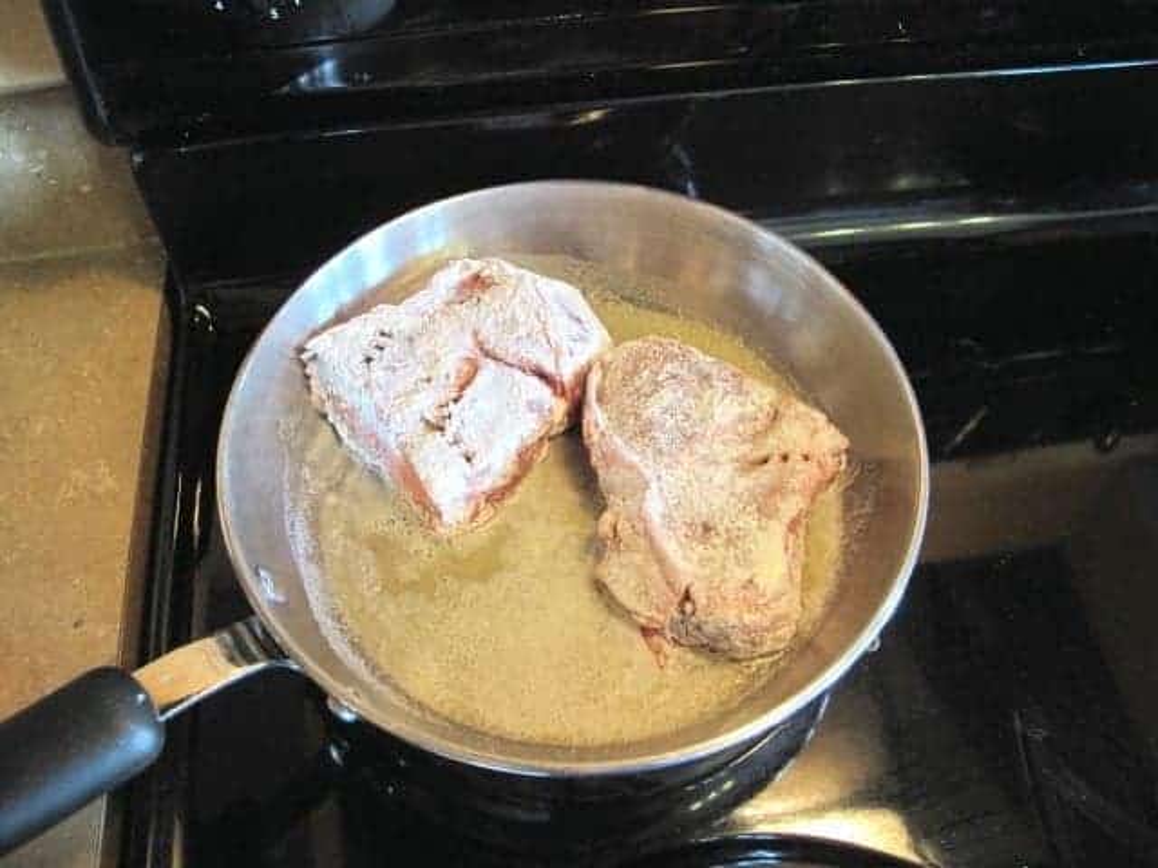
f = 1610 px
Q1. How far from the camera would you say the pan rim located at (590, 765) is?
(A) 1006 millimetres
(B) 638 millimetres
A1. B

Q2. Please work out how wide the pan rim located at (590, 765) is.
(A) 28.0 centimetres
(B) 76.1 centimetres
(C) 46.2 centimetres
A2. A

